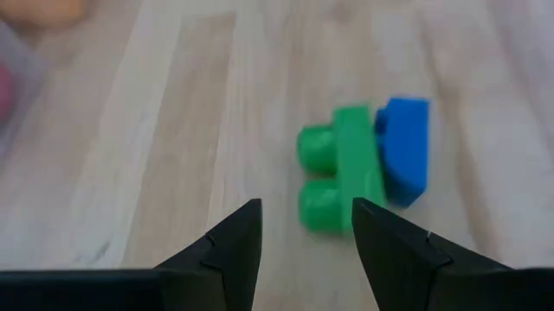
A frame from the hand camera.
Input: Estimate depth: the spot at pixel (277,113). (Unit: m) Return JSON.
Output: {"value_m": 0.188}
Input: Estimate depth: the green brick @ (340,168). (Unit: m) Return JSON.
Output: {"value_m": 0.132}
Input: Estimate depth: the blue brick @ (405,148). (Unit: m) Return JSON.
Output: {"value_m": 0.130}
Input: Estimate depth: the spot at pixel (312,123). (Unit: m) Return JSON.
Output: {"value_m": 0.181}
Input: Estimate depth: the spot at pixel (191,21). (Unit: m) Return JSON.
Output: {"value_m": 0.239}
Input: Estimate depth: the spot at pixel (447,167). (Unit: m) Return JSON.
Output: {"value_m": 0.159}
